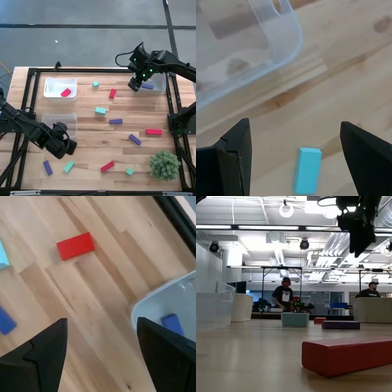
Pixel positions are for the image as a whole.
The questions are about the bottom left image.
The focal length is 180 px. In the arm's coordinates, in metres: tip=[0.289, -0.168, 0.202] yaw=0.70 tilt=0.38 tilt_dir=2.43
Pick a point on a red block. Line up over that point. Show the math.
Red block: at (75, 245)
Spot straight below the gripper: (101, 306)
Offset right in the picture ≈ -0.045 m
Offset up in the picture ≈ 0.106 m
Picture right, in the arm's axes = (cos(yaw), sin(yaw)) = (cos(0.70), sin(0.70)) = (0.765, 0.644)
Picture up, in the arm's axes = (-sin(yaw), cos(yaw)) = (-0.644, 0.765)
Move = offset right * picture right + offset up * picture up = -0.045 * (0.765, 0.644) + 0.106 * (-0.644, 0.765) = (-0.103, 0.052) m
Goal = tip + move = (0.289, -0.168) + (-0.103, 0.052) = (0.186, -0.116) m
Distance to move = sqrt((-0.103)^2 + 0.052^2) = 0.115 m
Lined up to begin with (within 0.02 m)? 0.115 >= 0.02, so no
